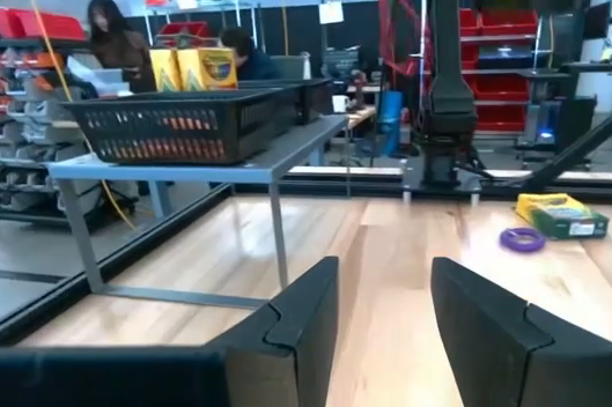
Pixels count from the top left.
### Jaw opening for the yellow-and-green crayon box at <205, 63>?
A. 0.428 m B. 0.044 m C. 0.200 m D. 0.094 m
B

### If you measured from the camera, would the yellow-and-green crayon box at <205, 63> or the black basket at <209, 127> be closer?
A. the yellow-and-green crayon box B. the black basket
B

